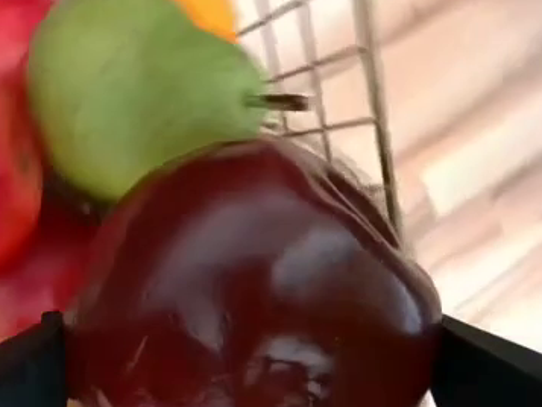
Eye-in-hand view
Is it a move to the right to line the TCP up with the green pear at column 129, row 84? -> no
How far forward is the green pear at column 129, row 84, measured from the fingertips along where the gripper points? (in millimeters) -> About 72 mm, forward only.
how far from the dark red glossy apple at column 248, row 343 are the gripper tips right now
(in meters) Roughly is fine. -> It measures 0.03 m.
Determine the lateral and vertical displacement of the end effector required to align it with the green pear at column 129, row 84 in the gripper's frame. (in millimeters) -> You'd move 37 mm to the left and 49 mm up.
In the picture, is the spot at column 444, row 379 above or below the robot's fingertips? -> The spot at column 444, row 379 appears below the robot's fingertips in the picture.
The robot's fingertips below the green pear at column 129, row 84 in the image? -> Yes.
